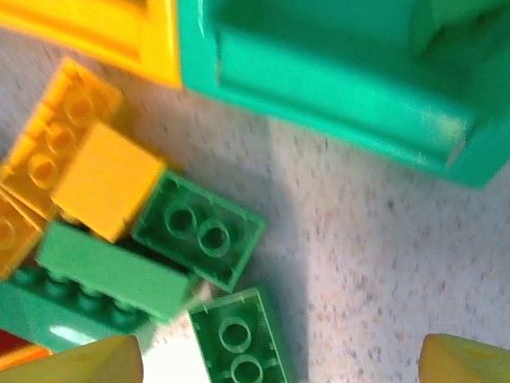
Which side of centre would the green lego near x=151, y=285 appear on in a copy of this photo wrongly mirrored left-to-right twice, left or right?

left

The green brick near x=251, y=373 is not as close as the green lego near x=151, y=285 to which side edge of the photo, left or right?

left

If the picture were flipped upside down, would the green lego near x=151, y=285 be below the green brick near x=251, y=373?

yes

